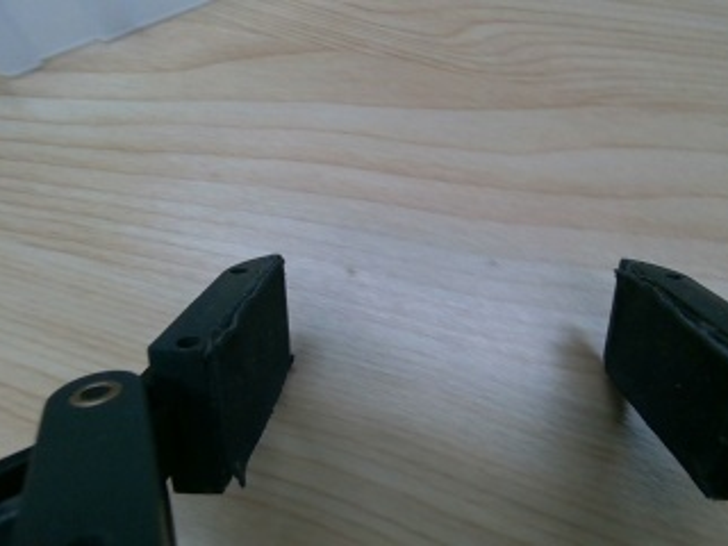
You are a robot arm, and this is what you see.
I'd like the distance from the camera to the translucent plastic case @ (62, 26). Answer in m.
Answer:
Roughly 0.161 metres from the viewpoint.
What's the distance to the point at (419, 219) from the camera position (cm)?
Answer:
Roughly 12.3 centimetres.
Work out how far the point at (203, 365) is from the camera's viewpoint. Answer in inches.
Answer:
Roughly 2.6 inches from the viewpoint.
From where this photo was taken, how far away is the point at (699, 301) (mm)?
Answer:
Depth: 72 millimetres.
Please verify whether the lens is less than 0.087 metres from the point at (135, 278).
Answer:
Nope
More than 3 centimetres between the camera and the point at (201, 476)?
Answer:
Yep
